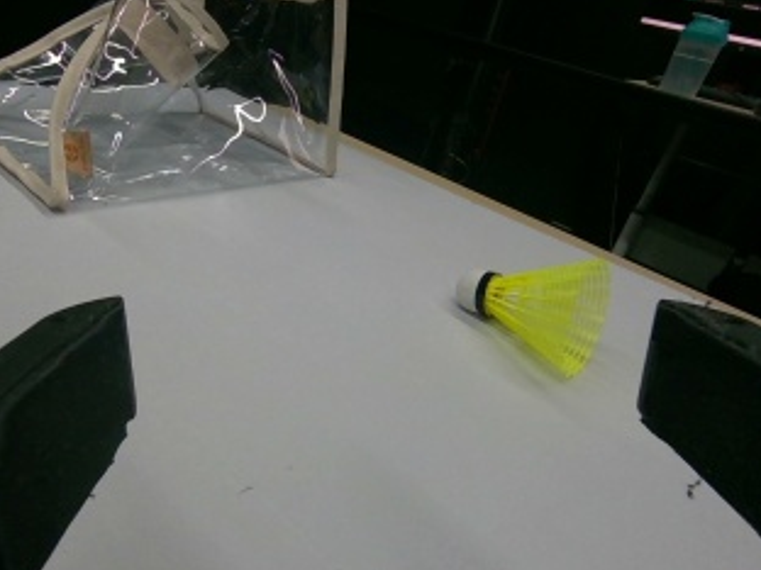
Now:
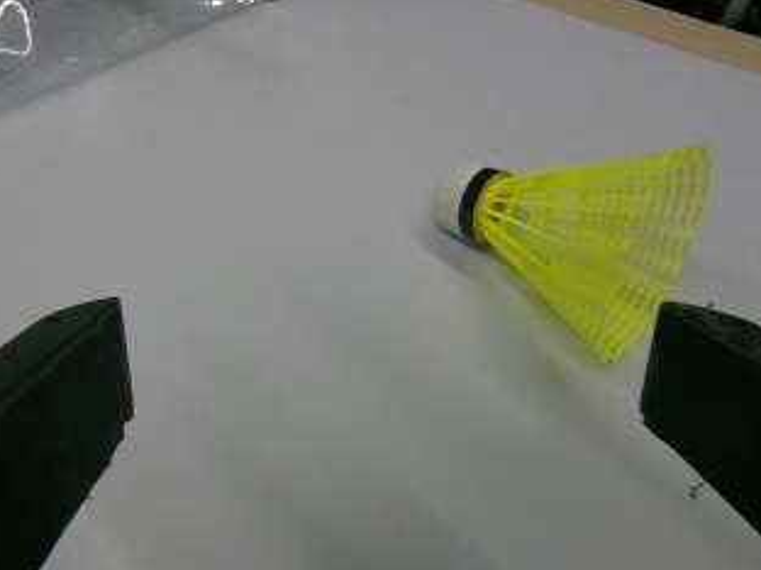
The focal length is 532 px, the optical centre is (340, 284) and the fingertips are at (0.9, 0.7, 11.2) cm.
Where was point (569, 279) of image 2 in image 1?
[541, 335]
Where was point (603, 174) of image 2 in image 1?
[553, 277]
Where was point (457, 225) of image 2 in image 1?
[473, 303]
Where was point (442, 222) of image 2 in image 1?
[462, 303]
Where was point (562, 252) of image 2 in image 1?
[536, 320]
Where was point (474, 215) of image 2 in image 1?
[484, 297]
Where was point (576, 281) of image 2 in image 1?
[546, 336]
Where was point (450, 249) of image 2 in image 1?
[467, 318]
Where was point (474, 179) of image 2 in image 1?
[483, 277]
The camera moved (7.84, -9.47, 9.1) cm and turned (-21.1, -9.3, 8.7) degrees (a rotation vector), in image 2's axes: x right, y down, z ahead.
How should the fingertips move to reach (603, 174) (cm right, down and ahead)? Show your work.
Match in image 1: (553, 277)
Lens distortion: small
Without the rotation = (553, 277) rotated by (21.1, 9.3, -8.7) degrees = (667, 13)
Parallax in y = 13 - 174 = -161 px
Pixels from centre = 13 - 284 = -271 px
Depth = (focal length · move down - pixels from centre · move ahead) / parallax = (532 · (-9.47) - (-271) · 9.1) / (-161) = (-5038.04 - (-2466.1)) / (-161) = -2571.94 / (-161) = 16.0 cm
Right of the camera = (x - centre x) · depth / focal length = (603 - 340) · 16.0 / 532 = 7.9 cm
Down from the camera = (y - centre y) · depth / focal length = (174 - 284) · 16.0 / 532 = -3.3 cm
Offset = (right, down, depth) - fingertips = (7.9, -3.3, 16.0) - (0.9, 0.7, 11.2) = (7.0, -4.0, 4.8) cm
Between the fingers? no
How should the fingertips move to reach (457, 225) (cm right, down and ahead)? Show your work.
Match in image 1: (473, 303)
Lens distortion: small
Without the rotation = (473, 303) rotated by (21.1, 9.3, -8.7) degrees = (568, 65)
Parallax in y = 65 - 225 = -160 px
Pixels from centre = 65 - 284 = -219 px
Depth = (focal length · move down - pixels from centre · move ahead) / parallax = (532 · (-9.47) - (-219) · 9.1) / (-160) = (-5038.04 - (-1992.9)) / (-160) = -3045.14 / (-160) = 19.0 cm
Right of the camera = (x - centre x) · depth / focal length = (457 - 340) · 19.0 / 532 = 4.2 cm
Down from the camera = (y - centre y) · depth / focal length = (225 - 284) · 19.0 / 532 = -2.1 cm
Offset = (right, down, depth) - fingertips = (4.2, -2.1, 19.0) - (0.9, 0.7, 11.2) = (3.3, -2.8, 7.8) cm
Between the fingers? no
